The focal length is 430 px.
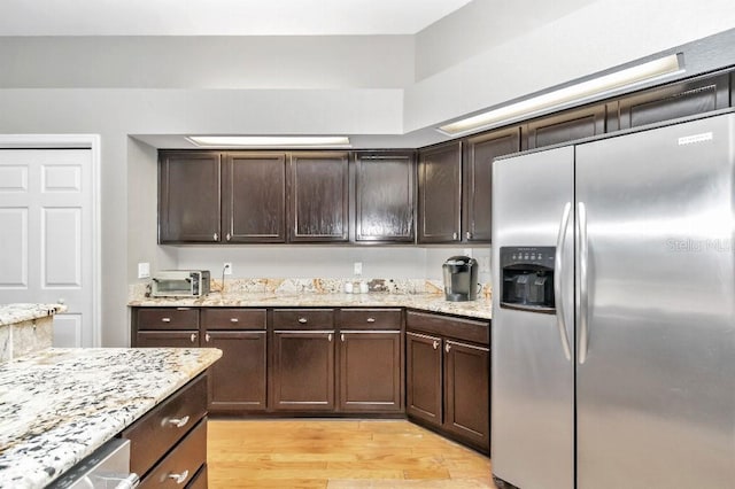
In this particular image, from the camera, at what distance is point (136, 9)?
125 inches

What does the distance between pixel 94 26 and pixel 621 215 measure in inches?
154

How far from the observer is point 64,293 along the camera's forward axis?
337cm

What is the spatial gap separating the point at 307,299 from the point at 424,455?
144 cm

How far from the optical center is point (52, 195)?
11.0 feet

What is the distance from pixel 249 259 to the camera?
4035mm

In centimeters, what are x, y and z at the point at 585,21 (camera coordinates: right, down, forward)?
(109, -111, 217)

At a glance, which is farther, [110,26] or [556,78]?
[110,26]

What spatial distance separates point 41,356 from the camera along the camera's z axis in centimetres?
159

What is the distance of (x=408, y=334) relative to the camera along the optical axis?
3.33 m

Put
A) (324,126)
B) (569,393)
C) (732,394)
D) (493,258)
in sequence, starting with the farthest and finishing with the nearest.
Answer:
1. (324,126)
2. (493,258)
3. (569,393)
4. (732,394)

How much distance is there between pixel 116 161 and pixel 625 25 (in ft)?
11.2

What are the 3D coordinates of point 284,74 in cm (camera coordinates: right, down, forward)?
(-69, -141, 358)

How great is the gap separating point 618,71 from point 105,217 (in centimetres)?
351

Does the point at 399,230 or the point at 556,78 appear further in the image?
the point at 399,230

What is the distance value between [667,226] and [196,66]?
347cm

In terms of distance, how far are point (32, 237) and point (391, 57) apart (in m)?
3.15

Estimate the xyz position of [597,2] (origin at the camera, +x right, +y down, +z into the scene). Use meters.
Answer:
(1.11, -1.17, 2.10)

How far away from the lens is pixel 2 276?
3.37 meters

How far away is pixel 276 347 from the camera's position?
3.37 meters

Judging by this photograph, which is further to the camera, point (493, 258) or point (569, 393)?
point (493, 258)

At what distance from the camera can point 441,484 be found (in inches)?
97.9

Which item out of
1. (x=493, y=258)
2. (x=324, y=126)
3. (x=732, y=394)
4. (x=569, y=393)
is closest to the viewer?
(x=732, y=394)
